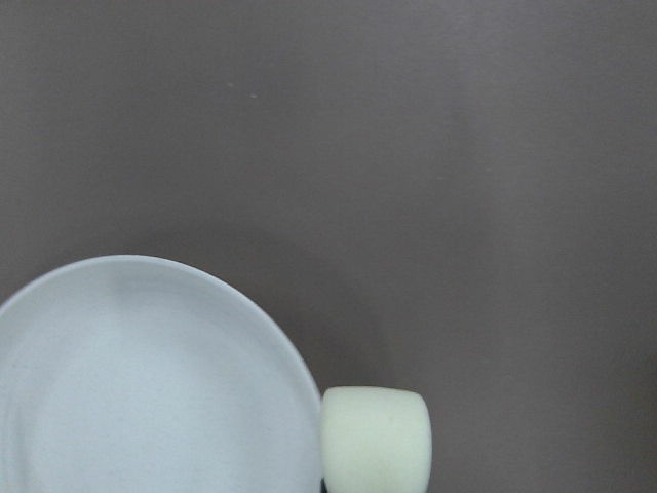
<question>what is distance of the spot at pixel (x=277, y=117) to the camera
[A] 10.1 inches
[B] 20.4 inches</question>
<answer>[A]</answer>
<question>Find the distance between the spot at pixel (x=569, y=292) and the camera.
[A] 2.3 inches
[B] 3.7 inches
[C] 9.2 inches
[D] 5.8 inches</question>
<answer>[C]</answer>
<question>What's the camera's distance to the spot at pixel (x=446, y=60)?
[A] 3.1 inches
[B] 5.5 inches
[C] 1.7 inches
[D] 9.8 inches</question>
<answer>[D]</answer>
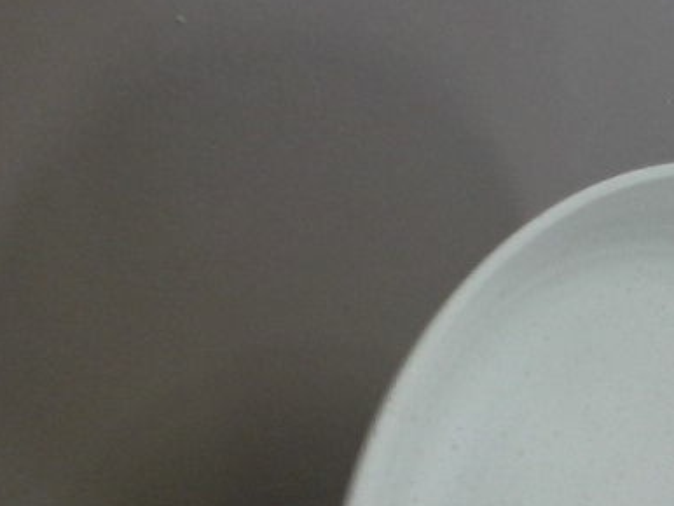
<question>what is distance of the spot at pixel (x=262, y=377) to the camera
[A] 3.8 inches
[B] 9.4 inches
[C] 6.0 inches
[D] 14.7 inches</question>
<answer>[B]</answer>
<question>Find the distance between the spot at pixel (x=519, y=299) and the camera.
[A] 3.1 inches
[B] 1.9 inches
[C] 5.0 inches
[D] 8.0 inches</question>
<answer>[D]</answer>
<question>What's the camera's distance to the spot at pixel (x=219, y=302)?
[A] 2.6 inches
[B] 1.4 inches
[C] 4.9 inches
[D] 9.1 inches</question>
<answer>[D]</answer>
